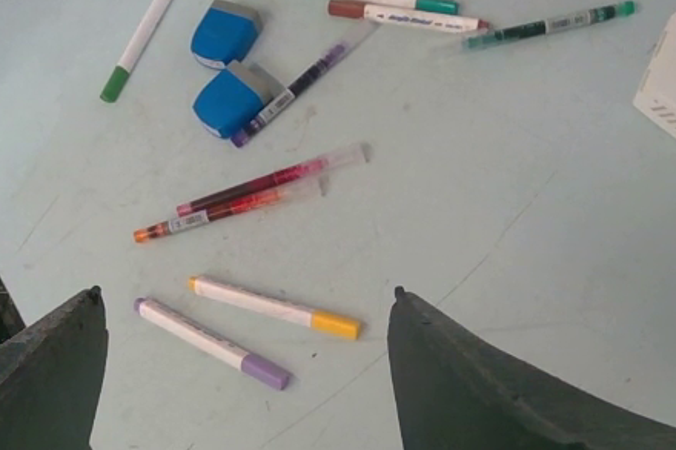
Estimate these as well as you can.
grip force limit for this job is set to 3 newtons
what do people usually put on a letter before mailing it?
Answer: a postage stamp
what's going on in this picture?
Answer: a dark gripper is over a pale, scuffed surface with colorful pens and markers scattered around on it.
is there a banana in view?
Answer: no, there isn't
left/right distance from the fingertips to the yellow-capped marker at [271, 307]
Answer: Right 0.6 inches
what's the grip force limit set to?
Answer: 3 newtons
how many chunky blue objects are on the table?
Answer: there are two of them.
